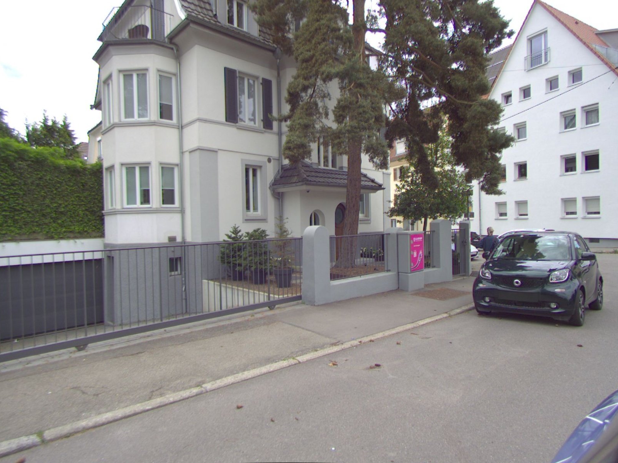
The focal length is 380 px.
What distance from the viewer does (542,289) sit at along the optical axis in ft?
21.5

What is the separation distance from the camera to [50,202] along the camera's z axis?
43.6 ft

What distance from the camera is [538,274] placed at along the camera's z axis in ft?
21.9

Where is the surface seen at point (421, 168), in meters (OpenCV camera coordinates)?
(3.81, -2.09, 13.26)

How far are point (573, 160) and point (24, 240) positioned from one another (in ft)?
113

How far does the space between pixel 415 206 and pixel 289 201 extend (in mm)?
5075

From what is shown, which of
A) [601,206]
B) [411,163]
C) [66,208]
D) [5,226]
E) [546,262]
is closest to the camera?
[546,262]

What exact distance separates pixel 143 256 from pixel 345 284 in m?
7.62

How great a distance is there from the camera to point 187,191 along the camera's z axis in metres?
13.0

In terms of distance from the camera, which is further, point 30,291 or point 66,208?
point 66,208

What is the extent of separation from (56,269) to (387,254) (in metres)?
11.6

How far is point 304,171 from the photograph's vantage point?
43.8ft

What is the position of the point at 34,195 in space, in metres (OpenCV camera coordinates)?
(-9.60, -1.20, 12.93)

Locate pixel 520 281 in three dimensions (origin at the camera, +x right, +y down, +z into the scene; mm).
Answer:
(3637, 826, 6809)

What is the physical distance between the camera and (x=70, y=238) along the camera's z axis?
1338 centimetres

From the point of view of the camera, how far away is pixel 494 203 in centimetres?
3121

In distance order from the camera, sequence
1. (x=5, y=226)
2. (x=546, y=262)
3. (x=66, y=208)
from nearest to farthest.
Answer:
(x=546, y=262)
(x=5, y=226)
(x=66, y=208)

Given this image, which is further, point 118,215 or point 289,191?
point 289,191

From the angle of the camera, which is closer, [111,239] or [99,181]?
[111,239]

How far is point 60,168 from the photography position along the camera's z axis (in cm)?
1349

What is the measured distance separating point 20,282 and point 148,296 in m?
4.47

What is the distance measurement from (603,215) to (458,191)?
1556 centimetres

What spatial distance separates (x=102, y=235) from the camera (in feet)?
47.0
